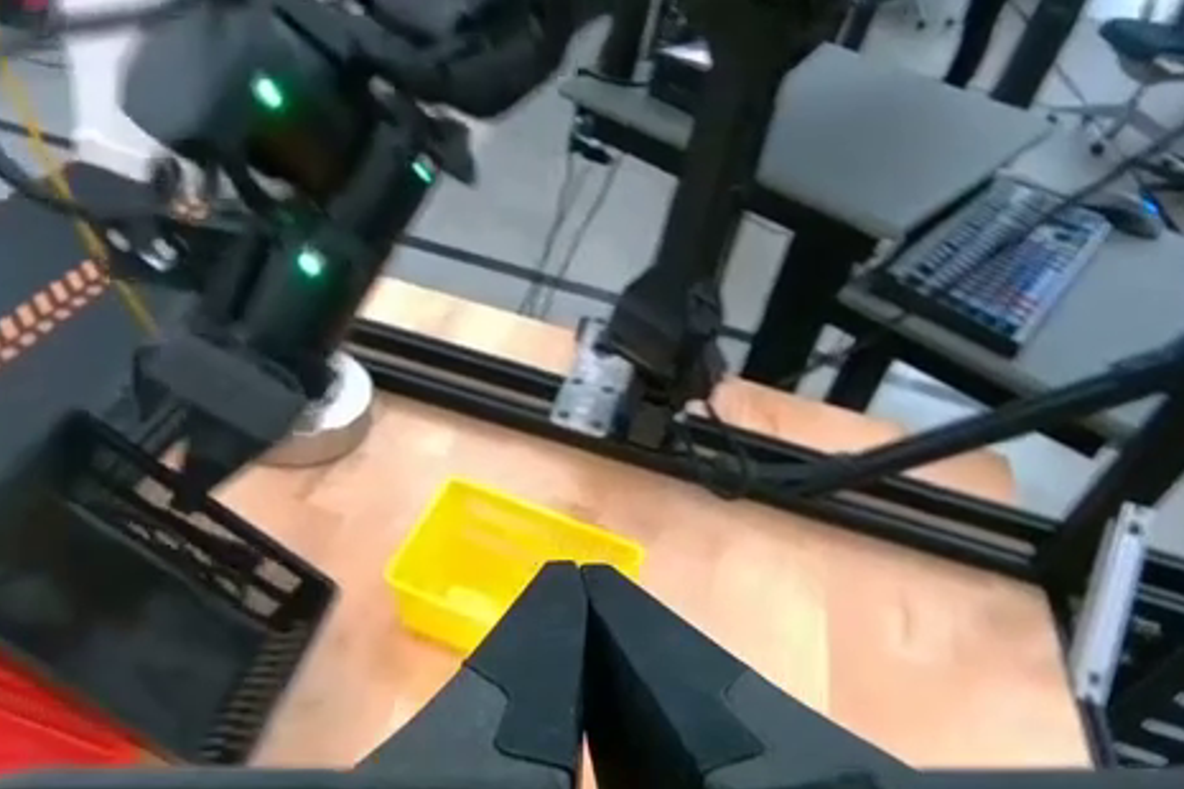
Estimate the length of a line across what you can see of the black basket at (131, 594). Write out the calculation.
Actual span: about 9.8 cm
Edge pixels: (61, 688), (172, 505)
Span in pixels = sqrt((172 - 61)^2 + (688 - 505)^2) = 214 px
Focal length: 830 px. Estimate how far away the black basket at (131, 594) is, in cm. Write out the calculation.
Distance from the camera = focal length * actual span / span in pixels = 830 * 9.8 / 214 = 38.0 cm
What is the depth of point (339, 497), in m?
0.645
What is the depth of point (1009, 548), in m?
0.696
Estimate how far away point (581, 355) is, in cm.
79.1
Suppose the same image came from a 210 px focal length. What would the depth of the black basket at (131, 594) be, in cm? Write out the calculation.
Distance from the camera = focal length * actual span / span in pixels = 210 * 9.8 / 214 = 9.6 cm
